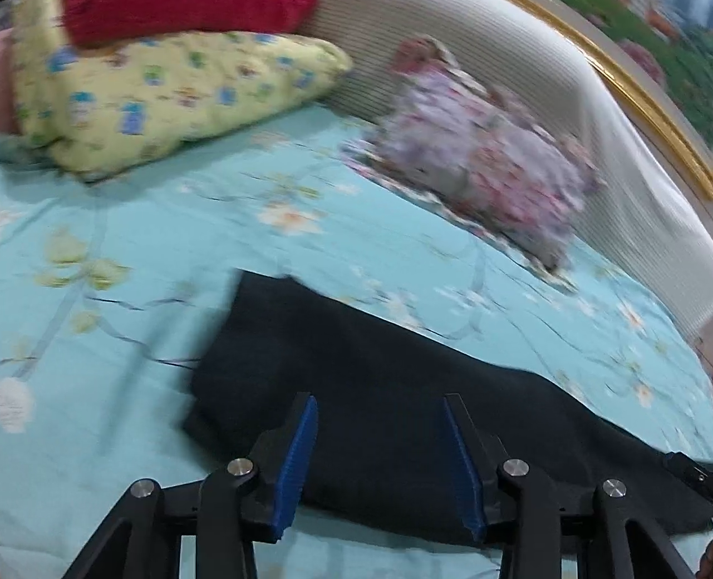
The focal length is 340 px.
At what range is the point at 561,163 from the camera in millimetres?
499

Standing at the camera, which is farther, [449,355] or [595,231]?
[595,231]

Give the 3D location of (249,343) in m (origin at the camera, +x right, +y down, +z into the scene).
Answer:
(-0.060, 0.030, 0.185)

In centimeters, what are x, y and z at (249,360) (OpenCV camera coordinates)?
(-5.8, 3.7, 17.6)

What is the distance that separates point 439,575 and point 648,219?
84.4 cm

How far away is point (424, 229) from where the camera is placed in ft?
1.461

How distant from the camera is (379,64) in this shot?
0.528 meters

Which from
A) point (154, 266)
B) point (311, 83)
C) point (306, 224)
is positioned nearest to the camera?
point (154, 266)

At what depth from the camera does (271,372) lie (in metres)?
0.176

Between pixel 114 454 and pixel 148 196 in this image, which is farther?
pixel 148 196

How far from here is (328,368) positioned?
198mm

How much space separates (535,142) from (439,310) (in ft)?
1.247

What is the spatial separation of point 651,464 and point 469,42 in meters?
0.684

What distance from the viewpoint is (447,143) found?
486mm

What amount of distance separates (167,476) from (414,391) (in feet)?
0.518

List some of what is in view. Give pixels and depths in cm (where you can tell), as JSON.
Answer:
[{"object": "gold-framed painting", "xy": [663, 12]}, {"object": "yellow patterned pillow", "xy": [161, 95], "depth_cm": 27.6}, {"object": "white headboard", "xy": [551, 78], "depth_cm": 46.0}, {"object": "turquoise floral bedspread", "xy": [106, 272], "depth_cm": 19.8}, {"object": "floral pillow", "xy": [485, 161], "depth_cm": 48.7}]

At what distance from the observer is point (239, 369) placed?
16.9 centimetres

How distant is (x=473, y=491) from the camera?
0.219ft
